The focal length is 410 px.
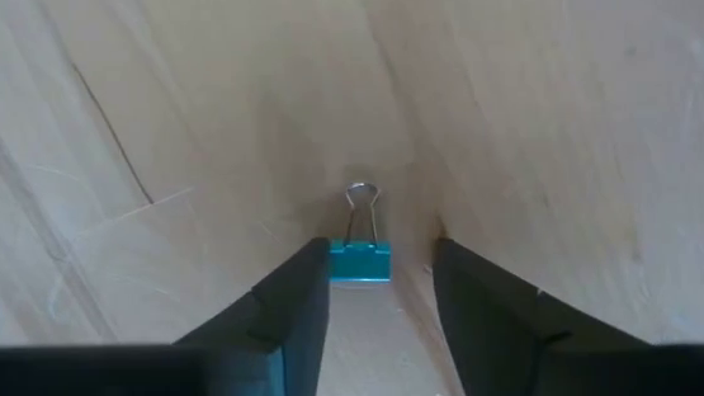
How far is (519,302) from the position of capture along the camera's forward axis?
6.8cm

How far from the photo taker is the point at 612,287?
101 mm

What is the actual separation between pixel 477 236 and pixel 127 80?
0.080 meters

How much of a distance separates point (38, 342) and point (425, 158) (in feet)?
0.329

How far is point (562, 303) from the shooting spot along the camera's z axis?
2.67 inches

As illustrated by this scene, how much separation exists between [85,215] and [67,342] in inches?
1.36

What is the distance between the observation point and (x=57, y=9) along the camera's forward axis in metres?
0.075

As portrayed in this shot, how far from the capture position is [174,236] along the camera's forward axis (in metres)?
0.090

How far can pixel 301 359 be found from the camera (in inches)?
2.54

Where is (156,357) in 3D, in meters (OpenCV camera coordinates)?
(-0.016, 0.013, 0.034)

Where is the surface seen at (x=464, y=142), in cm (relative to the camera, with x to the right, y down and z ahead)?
(2.4, -1.2, 8.6)

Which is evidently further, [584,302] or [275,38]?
[584,302]

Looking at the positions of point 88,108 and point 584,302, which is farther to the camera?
point 584,302

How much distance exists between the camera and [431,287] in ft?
0.316

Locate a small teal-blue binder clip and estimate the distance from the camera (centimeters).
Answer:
(360, 259), 9.0 centimeters

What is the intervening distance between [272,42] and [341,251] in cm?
4.5

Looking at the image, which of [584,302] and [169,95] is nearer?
[169,95]

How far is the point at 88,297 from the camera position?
0.093m
